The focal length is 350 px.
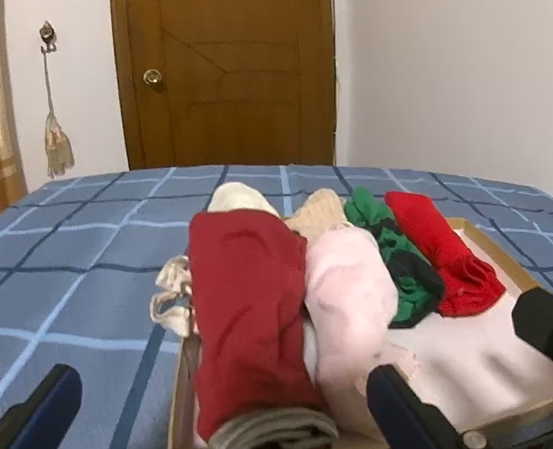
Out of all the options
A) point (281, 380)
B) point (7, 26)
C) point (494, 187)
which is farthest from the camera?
point (7, 26)

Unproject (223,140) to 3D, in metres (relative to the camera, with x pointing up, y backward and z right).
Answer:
(0.346, -1.375, -0.207)

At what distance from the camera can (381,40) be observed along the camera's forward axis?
1.200 metres

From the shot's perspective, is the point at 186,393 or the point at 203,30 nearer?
the point at 186,393

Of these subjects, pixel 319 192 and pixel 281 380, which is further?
pixel 319 192

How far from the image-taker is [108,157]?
3.982 ft

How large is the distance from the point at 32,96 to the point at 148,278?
1.171 meters

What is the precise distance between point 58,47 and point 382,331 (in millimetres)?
1360

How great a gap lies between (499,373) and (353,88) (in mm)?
1467

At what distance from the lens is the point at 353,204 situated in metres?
0.318

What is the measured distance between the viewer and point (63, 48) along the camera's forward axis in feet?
3.195

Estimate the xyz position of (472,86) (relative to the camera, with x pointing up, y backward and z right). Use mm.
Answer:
(428, -858, 601)

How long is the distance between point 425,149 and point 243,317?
1.154 meters

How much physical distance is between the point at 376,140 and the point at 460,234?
3.593ft

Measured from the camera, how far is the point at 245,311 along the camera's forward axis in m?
0.163

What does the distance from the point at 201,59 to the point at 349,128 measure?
737 mm

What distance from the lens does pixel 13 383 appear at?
16.9 cm

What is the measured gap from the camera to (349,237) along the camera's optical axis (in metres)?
0.219

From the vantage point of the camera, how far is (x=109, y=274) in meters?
0.303

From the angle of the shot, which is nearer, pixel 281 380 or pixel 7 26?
pixel 281 380

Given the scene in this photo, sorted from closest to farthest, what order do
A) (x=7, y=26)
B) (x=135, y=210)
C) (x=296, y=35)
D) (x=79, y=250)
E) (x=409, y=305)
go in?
(x=409, y=305)
(x=79, y=250)
(x=135, y=210)
(x=7, y=26)
(x=296, y=35)

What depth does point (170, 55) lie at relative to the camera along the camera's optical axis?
3.800 ft

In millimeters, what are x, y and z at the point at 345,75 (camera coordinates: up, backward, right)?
(688, -1460, 333)
